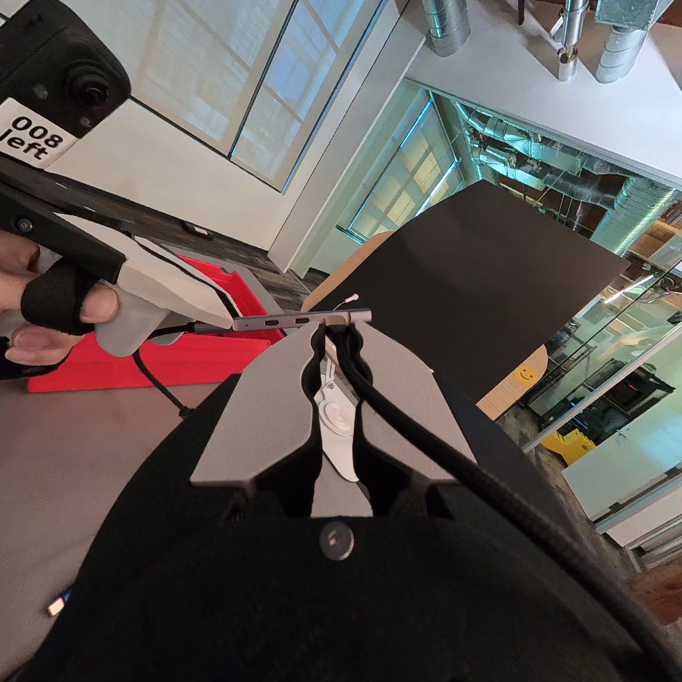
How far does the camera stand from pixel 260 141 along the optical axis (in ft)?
9.351

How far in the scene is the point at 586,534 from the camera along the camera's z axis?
2.797 m

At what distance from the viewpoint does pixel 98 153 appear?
2.119m

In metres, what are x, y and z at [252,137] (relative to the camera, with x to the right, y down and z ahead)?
(-0.860, -1.977, 2.786)

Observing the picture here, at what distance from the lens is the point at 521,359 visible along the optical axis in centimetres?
38.3

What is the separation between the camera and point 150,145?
227.6 cm

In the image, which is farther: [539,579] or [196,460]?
[196,460]

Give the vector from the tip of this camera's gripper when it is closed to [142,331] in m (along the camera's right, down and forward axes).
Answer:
(-0.106, 0.002, 0.010)

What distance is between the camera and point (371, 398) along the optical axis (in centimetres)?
8.4

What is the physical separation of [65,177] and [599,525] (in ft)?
18.862

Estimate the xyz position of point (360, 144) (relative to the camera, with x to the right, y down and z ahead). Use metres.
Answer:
(0.205, -2.085, 3.029)

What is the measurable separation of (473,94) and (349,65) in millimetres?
1248

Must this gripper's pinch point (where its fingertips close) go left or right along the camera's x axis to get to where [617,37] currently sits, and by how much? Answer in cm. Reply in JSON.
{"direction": "right", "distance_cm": 172.1}

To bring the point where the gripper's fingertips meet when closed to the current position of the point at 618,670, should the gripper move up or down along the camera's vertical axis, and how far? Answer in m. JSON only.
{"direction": "down", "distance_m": 0.052}

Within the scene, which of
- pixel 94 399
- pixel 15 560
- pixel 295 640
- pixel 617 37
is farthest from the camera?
pixel 617 37

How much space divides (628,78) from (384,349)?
3.302 meters

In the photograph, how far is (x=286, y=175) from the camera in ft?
10.649

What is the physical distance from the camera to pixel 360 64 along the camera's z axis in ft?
9.384

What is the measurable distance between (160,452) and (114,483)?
288 millimetres

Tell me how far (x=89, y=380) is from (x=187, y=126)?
297.2 centimetres

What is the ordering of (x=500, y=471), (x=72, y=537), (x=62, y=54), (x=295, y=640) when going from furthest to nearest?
(x=72, y=537)
(x=62, y=54)
(x=500, y=471)
(x=295, y=640)

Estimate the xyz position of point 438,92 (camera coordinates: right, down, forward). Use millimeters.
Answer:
(950, -2434, 2799)

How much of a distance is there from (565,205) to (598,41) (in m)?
3.176

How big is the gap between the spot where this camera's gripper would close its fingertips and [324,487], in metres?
0.352

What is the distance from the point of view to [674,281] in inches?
130.55

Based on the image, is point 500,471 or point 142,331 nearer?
point 500,471
